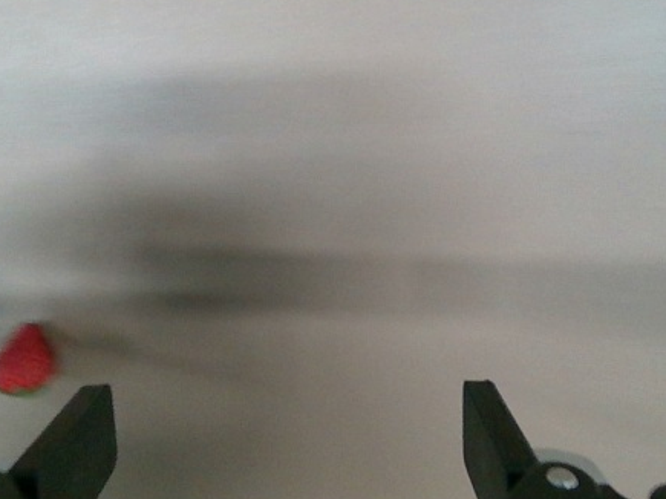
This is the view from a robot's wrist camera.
finger-to-strawberry gap (millimeters) = 194
